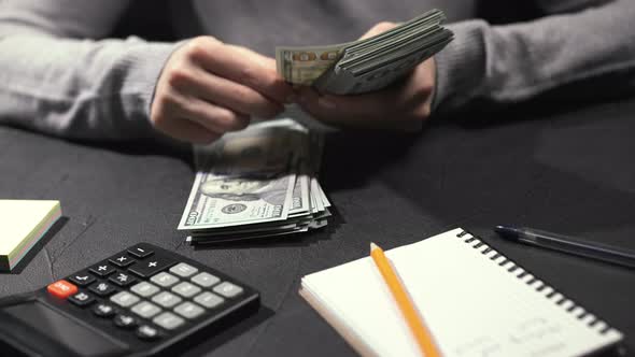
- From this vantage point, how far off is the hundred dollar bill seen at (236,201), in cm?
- Roughly 61.9cm from the viewpoint.
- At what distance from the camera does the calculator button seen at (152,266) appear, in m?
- Approximately 0.541m.
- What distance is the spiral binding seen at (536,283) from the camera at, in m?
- That's 0.511m.
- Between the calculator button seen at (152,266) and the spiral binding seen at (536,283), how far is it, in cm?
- I get 20.7cm.
